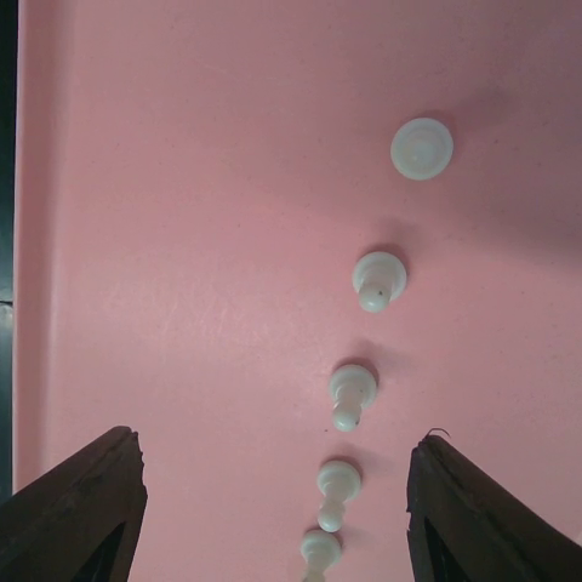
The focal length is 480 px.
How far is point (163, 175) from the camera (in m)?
0.15
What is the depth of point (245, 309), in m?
0.16
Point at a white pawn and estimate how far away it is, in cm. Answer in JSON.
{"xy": [340, 484], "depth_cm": 16.6}
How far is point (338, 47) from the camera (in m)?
0.13
